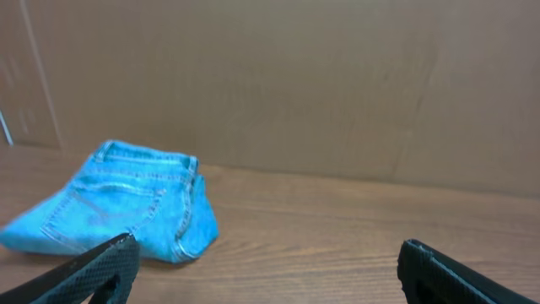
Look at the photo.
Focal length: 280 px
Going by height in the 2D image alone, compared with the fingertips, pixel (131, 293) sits lower.
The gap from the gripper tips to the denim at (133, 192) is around 40.7 cm.
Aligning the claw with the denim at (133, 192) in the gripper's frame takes 22.0 cm to the left and 17.8 cm down.
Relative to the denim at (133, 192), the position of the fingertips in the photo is lower.
